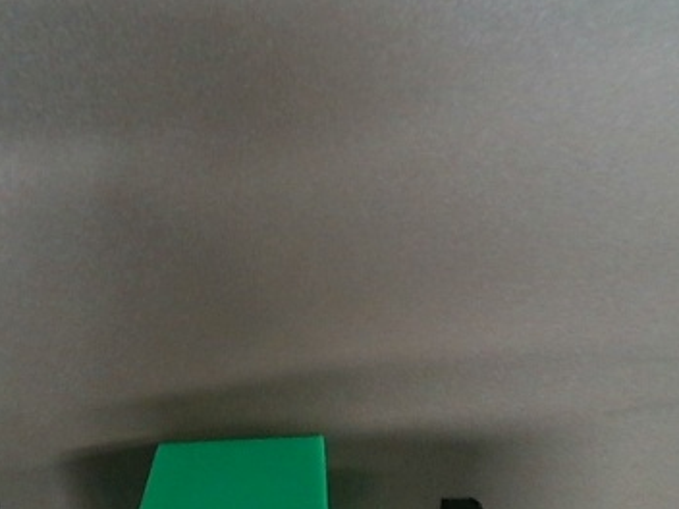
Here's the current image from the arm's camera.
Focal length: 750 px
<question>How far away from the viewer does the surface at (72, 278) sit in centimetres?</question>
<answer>13.6 centimetres</answer>
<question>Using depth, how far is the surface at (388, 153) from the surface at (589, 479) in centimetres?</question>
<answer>8.0 centimetres</answer>
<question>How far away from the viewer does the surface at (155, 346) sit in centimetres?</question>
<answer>14.2 centimetres</answer>
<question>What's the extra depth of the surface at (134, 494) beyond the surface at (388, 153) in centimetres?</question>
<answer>2.3 centimetres</answer>
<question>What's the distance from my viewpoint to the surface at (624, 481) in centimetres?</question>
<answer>15.7 centimetres</answer>
